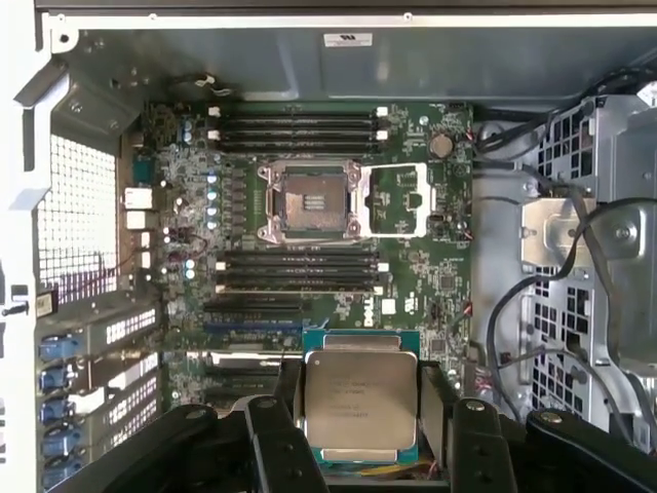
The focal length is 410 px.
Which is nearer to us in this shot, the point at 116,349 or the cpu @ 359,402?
cpu @ 359,402
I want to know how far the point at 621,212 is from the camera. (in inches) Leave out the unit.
11.2
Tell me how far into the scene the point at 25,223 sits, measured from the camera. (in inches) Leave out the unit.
8.8
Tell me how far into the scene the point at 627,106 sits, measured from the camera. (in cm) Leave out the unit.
28.5
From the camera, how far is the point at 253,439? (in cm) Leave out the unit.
9.1
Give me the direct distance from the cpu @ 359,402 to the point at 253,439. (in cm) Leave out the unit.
7.3
